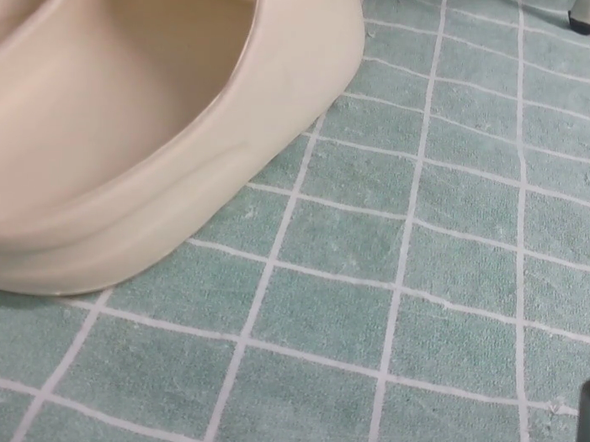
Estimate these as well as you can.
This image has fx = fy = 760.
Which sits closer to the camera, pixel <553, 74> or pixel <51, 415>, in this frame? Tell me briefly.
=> Pixel <51, 415>.
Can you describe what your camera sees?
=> I see a smooth, cream-coloured object with a rounded edge and a hollow inside, partly cut off at the upper left. It rests on a soft-looking green surface with a grid of pale lines. A small part of something with a dark tip shows at the top right corner, and a dark shape shows at the lower right edge.
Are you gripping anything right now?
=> No, I can't see anything held in my gripper.
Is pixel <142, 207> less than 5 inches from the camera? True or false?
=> False.
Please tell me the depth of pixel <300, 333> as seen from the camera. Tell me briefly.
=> 10 inches from the camera.
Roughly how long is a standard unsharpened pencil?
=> A standard unsharpened pencil is about 19 centimetres long.
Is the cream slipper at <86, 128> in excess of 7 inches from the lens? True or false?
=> True.
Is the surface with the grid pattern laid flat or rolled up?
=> Laid flat
